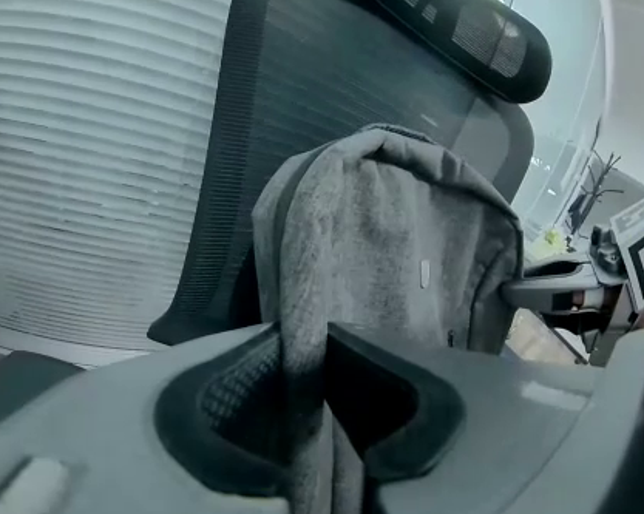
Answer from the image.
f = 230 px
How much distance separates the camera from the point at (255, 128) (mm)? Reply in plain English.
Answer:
The range from the camera to the point at (255, 128) is 227 mm.
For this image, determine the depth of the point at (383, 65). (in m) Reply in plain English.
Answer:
Measured from the camera, the point at (383, 65) is 0.243 m away.
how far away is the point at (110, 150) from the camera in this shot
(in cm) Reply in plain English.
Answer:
The estimated depth of the point at (110, 150) from the camera is 22.3 cm.
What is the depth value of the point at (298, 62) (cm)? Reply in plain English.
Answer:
The distance from the camera to the point at (298, 62) is 20.6 cm.
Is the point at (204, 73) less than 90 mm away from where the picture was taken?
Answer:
no
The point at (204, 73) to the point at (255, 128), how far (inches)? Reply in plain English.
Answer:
The segment joining the point at (204, 73) and the point at (255, 128) has a length of 4.9 in.
